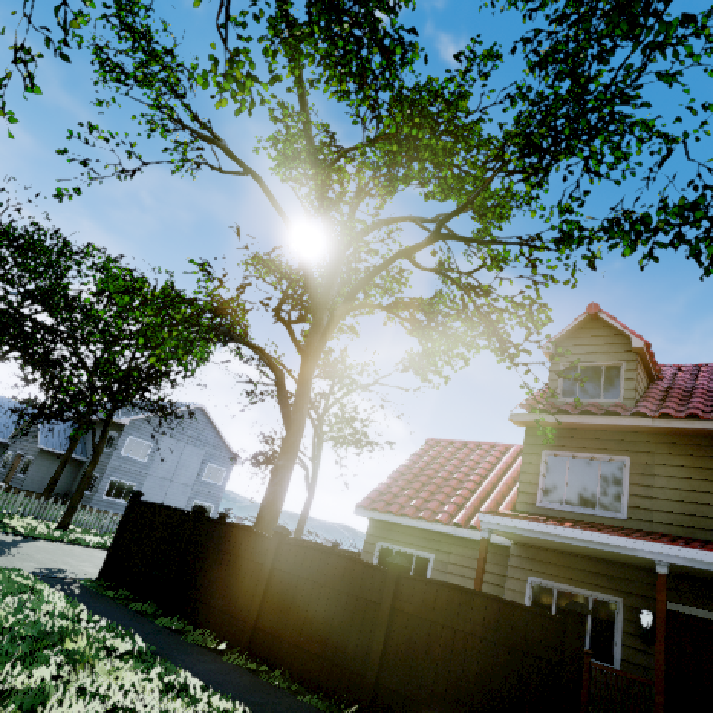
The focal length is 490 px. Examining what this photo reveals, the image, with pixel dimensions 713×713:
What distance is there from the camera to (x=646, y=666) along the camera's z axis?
9.22 m

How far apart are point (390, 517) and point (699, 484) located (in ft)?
26.1

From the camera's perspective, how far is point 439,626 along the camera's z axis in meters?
7.11

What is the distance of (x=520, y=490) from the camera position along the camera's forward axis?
39.8ft

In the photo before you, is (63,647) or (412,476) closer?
(63,647)

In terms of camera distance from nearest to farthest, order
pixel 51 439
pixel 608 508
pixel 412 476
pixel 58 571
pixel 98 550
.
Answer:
pixel 608 508, pixel 58 571, pixel 412 476, pixel 98 550, pixel 51 439

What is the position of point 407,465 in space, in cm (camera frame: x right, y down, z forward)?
(184, 384, 1707)

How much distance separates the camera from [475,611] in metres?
6.91

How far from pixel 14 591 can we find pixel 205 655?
420 cm

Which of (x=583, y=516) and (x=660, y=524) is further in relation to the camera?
(x=583, y=516)

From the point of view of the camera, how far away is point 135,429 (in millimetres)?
35864

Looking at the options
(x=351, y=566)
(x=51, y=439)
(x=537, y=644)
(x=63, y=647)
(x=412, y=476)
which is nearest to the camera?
(x=537, y=644)

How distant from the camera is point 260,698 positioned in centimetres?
704

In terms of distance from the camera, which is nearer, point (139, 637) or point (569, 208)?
point (139, 637)

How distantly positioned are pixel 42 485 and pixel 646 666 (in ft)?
122

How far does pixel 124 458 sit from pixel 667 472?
112ft

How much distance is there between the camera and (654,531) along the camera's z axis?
10.1 m

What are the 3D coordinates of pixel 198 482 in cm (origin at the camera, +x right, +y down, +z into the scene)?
(-1249, 1007, 3950)

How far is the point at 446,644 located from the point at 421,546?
7.27 m

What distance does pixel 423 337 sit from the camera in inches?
670

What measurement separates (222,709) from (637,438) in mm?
9823

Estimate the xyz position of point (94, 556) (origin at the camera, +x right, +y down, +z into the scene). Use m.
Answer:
(-8.98, 6.88, 17.24)

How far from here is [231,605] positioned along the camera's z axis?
9671 mm
